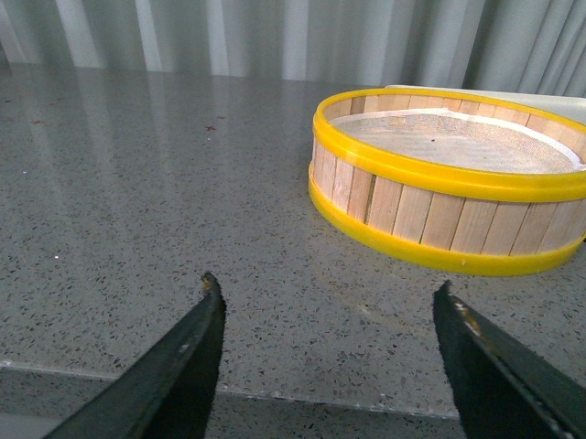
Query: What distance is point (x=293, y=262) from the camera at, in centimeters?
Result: around 23.3cm
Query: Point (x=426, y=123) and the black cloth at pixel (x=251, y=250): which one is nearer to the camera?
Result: black cloth not visible
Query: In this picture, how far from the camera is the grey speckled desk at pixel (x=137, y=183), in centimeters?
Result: around 31.9cm
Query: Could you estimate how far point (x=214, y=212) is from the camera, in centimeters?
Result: around 28.1cm
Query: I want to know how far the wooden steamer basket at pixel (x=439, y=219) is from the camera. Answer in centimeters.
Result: around 21.7cm
